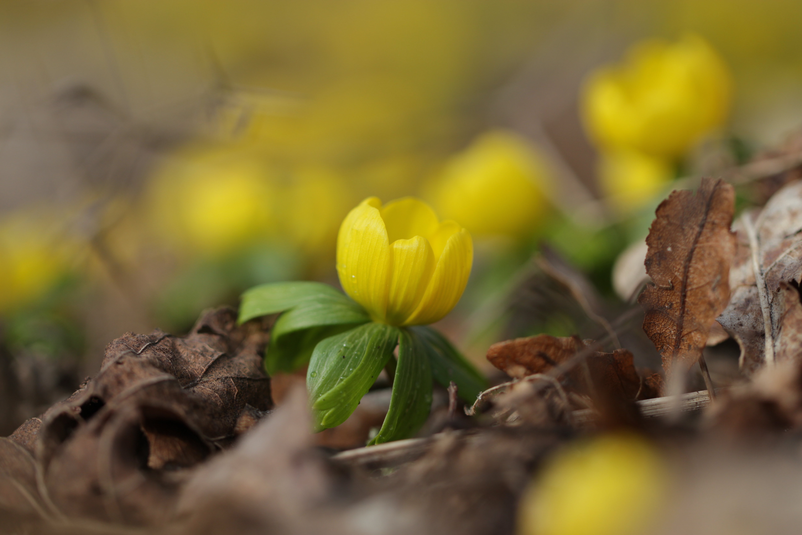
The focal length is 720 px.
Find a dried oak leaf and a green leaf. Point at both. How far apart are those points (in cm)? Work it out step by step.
Dried oak leaf: pixel (687, 271), depth ≈ 12.9 cm
Green leaf: pixel (300, 318), depth ≈ 13.7 cm
Gap in the image plane ≈ 7.1 cm
Depth gap = 13.7 - 12.9 = 0.8 cm
Distance = √(gap in the image plane² + depth gap²) = √(7.1² + 0.8²) = 7.1 cm
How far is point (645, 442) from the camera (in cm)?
9.5
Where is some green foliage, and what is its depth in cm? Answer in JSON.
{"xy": [354, 356], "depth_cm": 13.0}
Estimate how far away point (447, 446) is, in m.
0.104
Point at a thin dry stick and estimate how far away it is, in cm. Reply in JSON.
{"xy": [560, 367], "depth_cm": 11.1}
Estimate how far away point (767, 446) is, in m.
0.093
